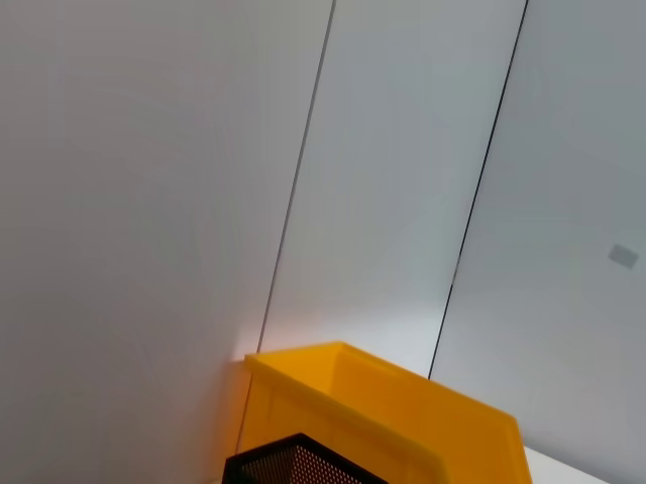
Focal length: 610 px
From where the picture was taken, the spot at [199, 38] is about 40.7 centimeters away.
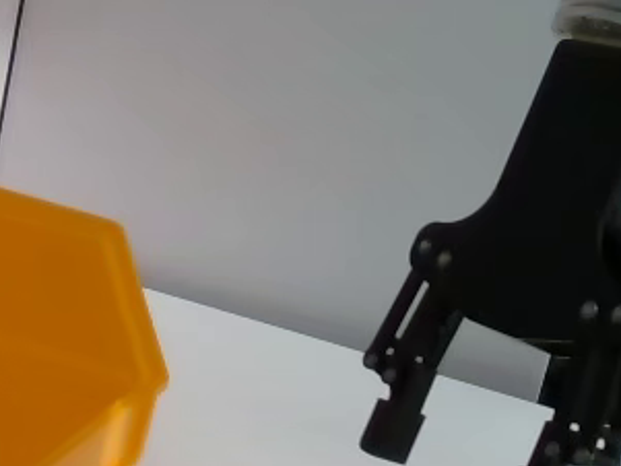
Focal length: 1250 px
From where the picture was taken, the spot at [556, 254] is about 36.8 centimeters away.
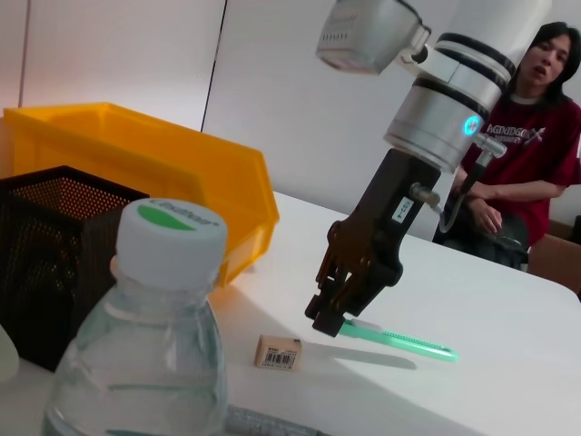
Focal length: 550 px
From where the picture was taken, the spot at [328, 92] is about 84.3 centimeters away.
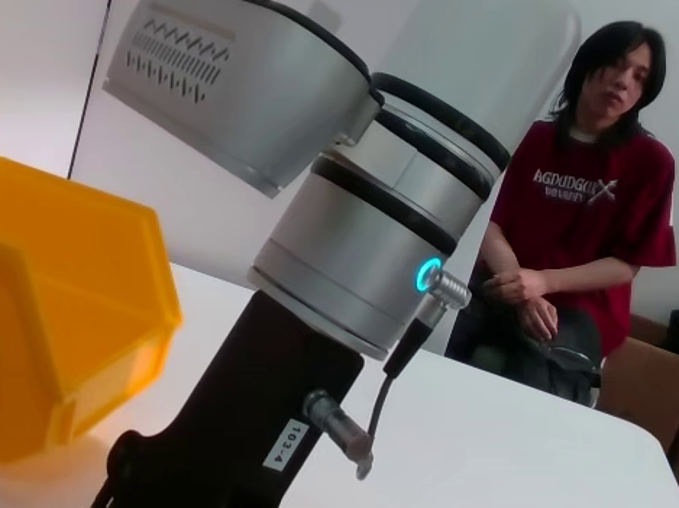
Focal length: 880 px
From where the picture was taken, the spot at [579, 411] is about 78.6 centimeters away.
